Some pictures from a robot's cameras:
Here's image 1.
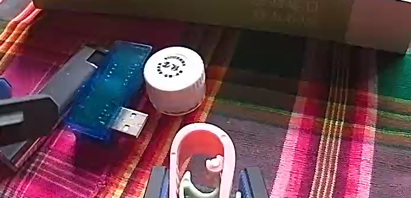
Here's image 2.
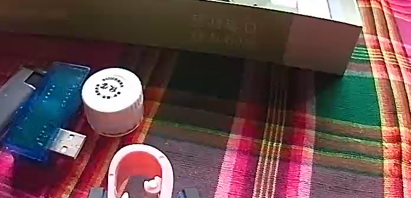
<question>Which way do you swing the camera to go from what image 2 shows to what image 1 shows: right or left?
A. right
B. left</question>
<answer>B. left</answer>
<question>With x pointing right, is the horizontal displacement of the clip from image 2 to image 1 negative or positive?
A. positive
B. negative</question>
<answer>A. positive</answer>
